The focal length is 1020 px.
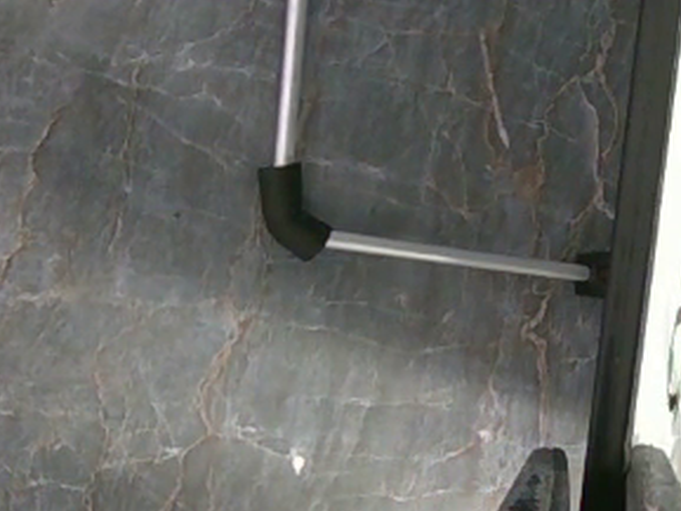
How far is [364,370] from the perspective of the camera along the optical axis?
289mm

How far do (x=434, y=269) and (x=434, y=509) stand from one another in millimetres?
71

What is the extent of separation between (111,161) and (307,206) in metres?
0.048

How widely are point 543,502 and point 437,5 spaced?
20.2 cm

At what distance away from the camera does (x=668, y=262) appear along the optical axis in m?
0.133

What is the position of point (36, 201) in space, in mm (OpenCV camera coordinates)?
(-65, -11, 256)

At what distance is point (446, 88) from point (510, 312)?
68mm

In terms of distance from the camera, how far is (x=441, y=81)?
29.3 centimetres

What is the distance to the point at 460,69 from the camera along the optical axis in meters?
0.295

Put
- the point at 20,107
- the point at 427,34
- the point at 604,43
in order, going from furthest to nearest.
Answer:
the point at 604,43
the point at 427,34
the point at 20,107

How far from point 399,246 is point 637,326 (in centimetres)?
16.6

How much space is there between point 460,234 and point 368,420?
5.9cm

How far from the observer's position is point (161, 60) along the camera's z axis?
26.4 centimetres

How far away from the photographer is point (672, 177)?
0.424ft

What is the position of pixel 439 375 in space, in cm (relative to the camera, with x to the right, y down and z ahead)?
(2.9, 3.5, 29.8)

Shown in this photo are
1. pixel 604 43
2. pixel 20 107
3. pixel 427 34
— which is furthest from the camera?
pixel 604 43

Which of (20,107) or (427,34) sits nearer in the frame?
(20,107)

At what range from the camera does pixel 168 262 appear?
0.876 feet

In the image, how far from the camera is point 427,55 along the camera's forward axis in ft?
0.956

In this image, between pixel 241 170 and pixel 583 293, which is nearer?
pixel 241 170

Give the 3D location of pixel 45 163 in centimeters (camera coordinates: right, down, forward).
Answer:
(-6.3, -2.0, 25.6)

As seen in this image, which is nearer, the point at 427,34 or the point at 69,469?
the point at 69,469

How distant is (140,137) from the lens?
0.263 meters
